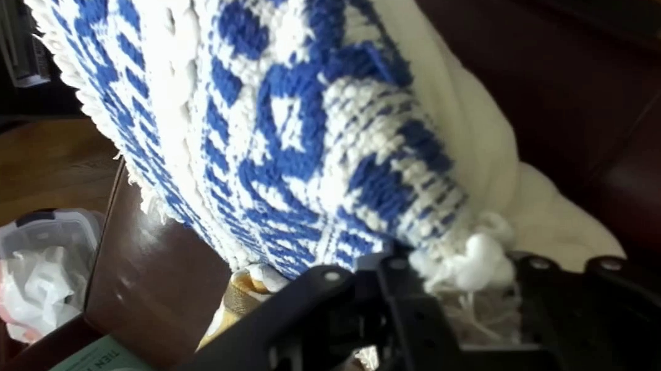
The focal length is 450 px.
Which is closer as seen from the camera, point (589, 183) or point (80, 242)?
point (589, 183)

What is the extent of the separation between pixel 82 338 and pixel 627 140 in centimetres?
81.6

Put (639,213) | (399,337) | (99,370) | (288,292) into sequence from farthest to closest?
(99,370) → (639,213) → (288,292) → (399,337)

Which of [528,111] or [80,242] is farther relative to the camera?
[80,242]

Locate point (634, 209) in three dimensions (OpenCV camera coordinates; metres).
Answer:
(0.205, 0.016, 0.303)

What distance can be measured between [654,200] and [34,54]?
3.736ft

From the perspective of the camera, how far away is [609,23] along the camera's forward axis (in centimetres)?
29.8

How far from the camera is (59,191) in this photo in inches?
55.63

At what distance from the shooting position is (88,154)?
1.34m

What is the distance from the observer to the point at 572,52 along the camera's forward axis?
0.994 ft

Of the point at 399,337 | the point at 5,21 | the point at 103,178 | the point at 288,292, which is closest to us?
the point at 399,337

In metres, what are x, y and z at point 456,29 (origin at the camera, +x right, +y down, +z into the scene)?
(0.092, -0.114, 0.330)

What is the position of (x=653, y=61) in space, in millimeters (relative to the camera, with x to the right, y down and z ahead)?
(207, -80, 289)

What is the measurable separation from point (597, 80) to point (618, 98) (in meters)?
0.02

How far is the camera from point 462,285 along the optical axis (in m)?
0.12

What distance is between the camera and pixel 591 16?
0.983 feet

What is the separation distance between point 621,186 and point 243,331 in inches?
11.80

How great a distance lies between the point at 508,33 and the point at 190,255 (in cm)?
49.1

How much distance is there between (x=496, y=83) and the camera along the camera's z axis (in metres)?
0.32

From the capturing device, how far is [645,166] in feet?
0.98

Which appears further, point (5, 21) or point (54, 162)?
point (54, 162)

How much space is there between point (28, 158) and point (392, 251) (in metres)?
1.61

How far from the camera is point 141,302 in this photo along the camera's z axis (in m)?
0.70
